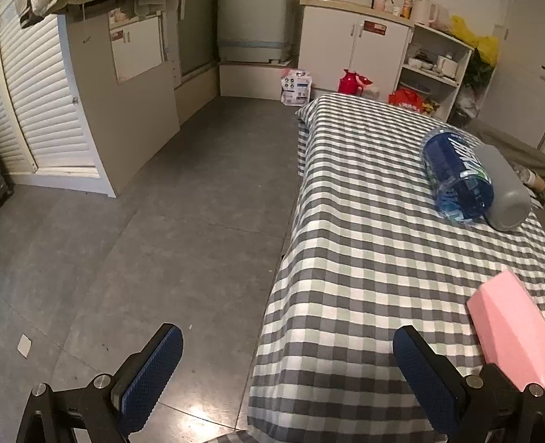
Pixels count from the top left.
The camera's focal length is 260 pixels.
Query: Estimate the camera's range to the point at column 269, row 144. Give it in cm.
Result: About 129.0 cm.
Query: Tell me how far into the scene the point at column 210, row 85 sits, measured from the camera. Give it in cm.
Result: 164.5 cm, roughly.
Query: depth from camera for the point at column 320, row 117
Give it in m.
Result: Looks like 0.377 m.
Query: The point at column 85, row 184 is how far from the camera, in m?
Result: 0.999 m from the camera.
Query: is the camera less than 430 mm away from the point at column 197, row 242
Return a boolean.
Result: False
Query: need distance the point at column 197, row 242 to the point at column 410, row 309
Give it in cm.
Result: Around 76.9 cm, point to point.
